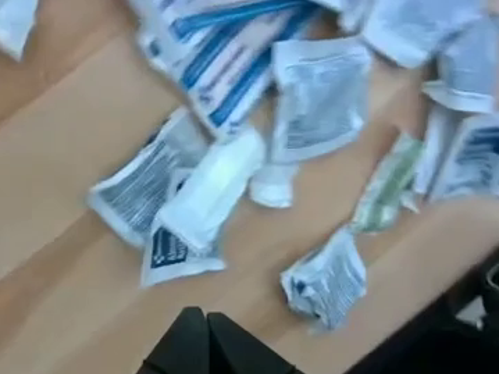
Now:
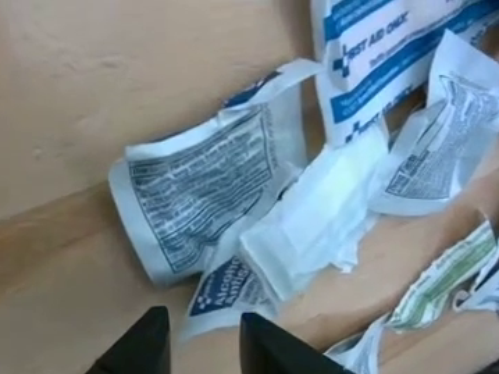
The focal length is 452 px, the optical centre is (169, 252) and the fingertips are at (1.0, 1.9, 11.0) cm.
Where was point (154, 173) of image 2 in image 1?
[116, 193]
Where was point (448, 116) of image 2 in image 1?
[300, 91]
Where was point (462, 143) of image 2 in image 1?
[338, 95]
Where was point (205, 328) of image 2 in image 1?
[169, 276]
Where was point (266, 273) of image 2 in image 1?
[183, 234]
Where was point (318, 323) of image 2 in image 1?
[286, 245]
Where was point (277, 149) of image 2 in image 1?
[188, 155]
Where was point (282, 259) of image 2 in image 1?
[193, 223]
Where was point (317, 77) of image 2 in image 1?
[193, 109]
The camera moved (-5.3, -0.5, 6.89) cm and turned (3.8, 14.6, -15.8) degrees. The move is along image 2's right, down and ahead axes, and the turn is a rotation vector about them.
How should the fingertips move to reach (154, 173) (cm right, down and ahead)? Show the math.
Same point in image 1: (116, 193)
Lens distortion: small
Without the rotation = (116, 193) rotated by (-3.8, -14.6, 15.8) degrees = (11, 191)
Shift in x = 11 - 154 = -143 px
Pixels from centre = 11 - 169 = -158 px
Depth = (focal length * move right - pixels from centre * move ahead) / shift = (452 * (-5.3) - (-158) * 6.89) / (-143) = (-2395.6 - (-1088.62)) / (-143) = -1306.98 / (-143) = 9.1 cm
Right of the camera = (x - centre x) * depth / focal length = (154 - 169) * 9.1 / 452 = -0.3 cm
Down from the camera = (y - centre y) * depth / focal length = (173 - 252) * 9.1 / 452 = -1.6 cm
Offset = (right, down, depth) - fingertips = (-0.3, -1.6, 9.1) - (1.0, 1.9, 11.0) = (-1.3, -3.5, -1.9) cm
Between the fingers? no
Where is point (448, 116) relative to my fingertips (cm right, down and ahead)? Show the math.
Same point in image 1: (300, 91)
Lens distortion: small
Without the rotation = (300, 91) rotated by (-3.8, -14.6, 15.8) degrees = (213, 154)
Shift in x = 213 - 448 = -235 px
Pixels from centre = 213 - 169 = 44 px
Depth = (focal length * move right - pixels from centre * move ahead) / shift = (452 * (-5.3) - 44 * 6.89) / (-235) = (-2395.6 - 303.16) / (-235) = -2698.76 / (-235) = 11.5 cm
Right of the camera = (x - centre x) * depth / focal length = (448 - 169) * 11.5 / 452 = 7.1 cm
Down from the camera = (y - centre y) * depth / focal length = (116 - 252) * 11.5 / 452 = -3.5 cm
Offset = (right, down, depth) - fingertips = (7.1, -3.5, 11.5) - (1.0, 1.9, 11.0) = (6.1, -5.4, 0.5) cm
Between the fingers? no
